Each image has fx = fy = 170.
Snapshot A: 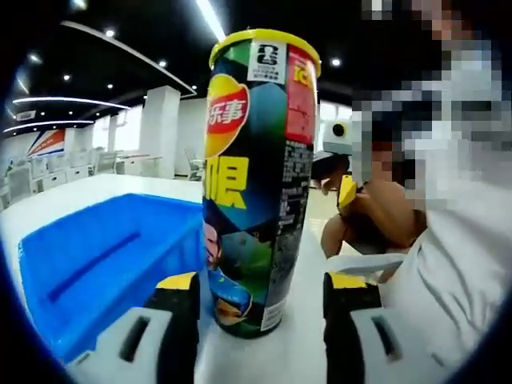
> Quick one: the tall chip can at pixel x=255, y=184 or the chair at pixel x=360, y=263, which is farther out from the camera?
chair
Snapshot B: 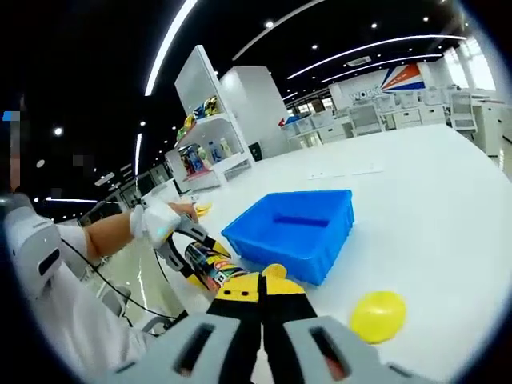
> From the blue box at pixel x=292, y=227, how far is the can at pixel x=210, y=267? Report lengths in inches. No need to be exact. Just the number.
8
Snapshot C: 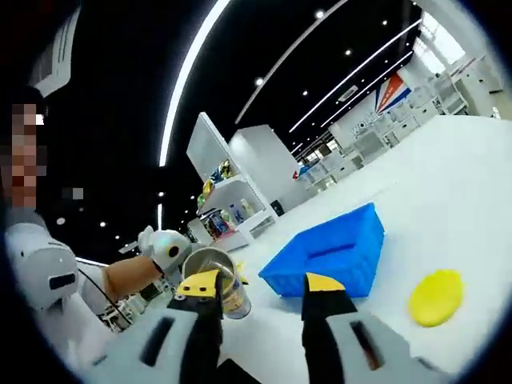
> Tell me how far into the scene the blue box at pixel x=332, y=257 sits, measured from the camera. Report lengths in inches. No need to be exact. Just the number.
13
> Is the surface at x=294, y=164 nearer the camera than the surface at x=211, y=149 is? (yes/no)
no
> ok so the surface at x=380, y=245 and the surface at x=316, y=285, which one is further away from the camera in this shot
surface at x=380, y=245
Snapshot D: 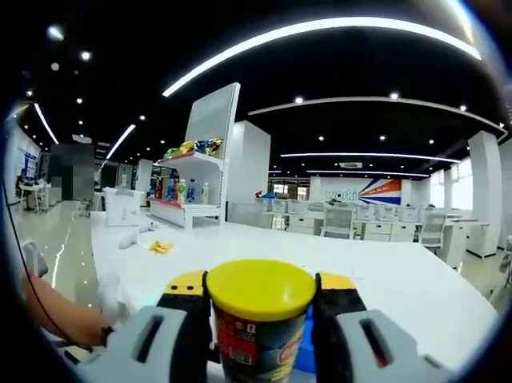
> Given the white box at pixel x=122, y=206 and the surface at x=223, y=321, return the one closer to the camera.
surface at x=223, y=321
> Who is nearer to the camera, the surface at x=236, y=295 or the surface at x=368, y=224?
surface at x=236, y=295
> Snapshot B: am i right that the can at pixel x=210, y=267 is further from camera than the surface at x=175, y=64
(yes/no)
no
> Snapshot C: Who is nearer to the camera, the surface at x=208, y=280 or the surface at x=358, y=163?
surface at x=208, y=280
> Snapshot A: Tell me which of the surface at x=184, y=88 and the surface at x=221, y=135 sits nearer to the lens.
surface at x=221, y=135
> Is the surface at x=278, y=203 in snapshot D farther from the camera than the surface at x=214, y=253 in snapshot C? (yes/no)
yes
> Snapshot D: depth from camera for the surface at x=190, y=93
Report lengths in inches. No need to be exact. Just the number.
102
